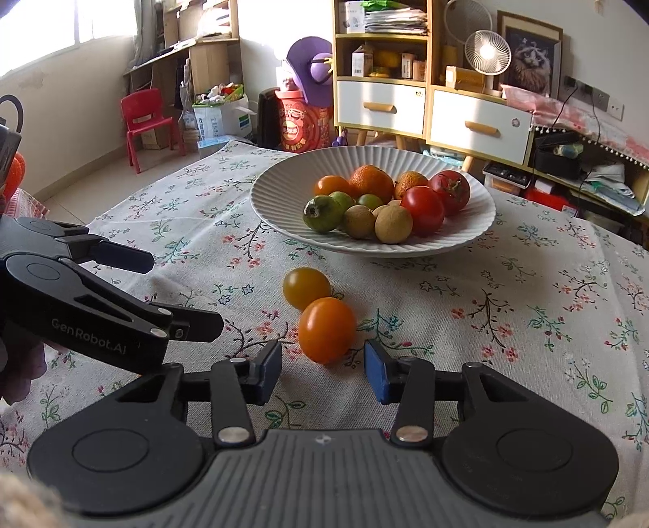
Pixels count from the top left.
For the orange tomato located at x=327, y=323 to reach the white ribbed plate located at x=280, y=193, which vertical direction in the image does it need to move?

Up.

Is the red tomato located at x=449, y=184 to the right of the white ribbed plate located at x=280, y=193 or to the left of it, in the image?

Right.

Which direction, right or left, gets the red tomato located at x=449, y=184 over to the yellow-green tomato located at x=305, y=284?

Left.

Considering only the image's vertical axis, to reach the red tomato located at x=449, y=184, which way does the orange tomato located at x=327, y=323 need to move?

Up.

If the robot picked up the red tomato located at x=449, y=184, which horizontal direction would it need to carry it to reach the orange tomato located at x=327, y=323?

Left.

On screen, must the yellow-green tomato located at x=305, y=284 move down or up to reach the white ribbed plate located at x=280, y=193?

Up.

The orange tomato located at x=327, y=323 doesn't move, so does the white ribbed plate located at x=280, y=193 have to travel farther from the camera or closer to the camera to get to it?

Closer.

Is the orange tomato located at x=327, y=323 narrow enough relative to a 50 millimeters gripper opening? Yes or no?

Yes.

